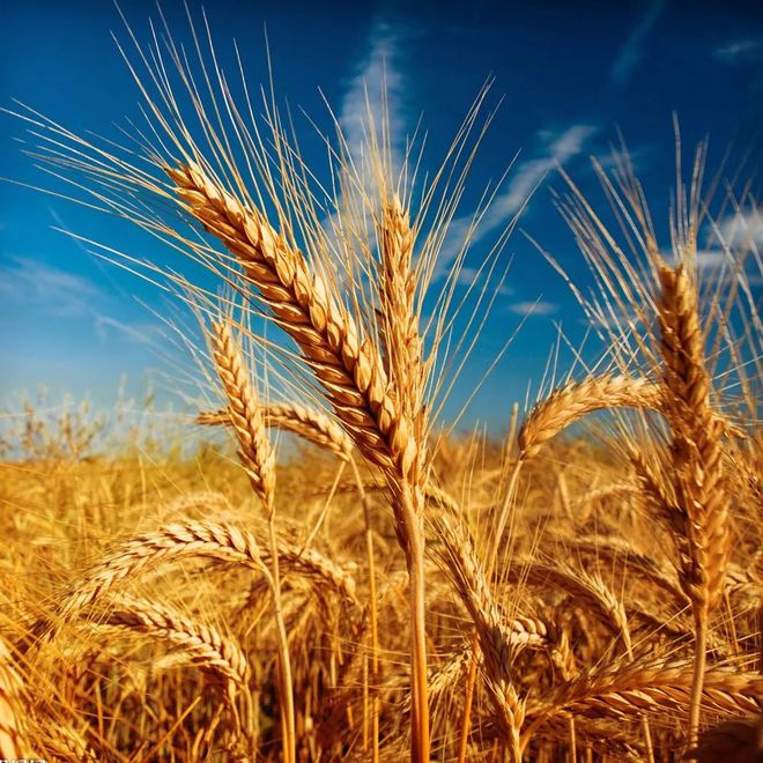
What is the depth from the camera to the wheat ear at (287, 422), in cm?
35.8
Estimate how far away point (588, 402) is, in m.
0.278
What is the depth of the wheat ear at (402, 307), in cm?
17.7
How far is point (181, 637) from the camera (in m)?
0.241
